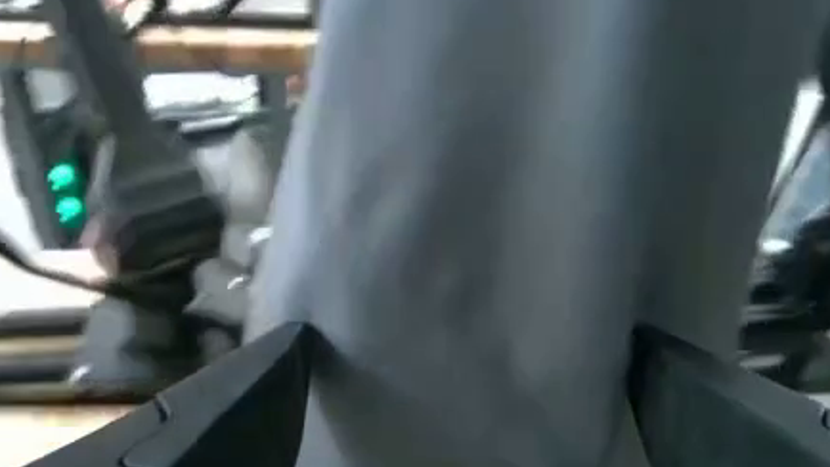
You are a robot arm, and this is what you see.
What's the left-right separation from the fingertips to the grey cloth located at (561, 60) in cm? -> 1.2 to the right
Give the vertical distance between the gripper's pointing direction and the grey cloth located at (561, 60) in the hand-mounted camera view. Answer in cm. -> 5.1 up
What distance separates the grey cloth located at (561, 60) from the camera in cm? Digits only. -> 9.6
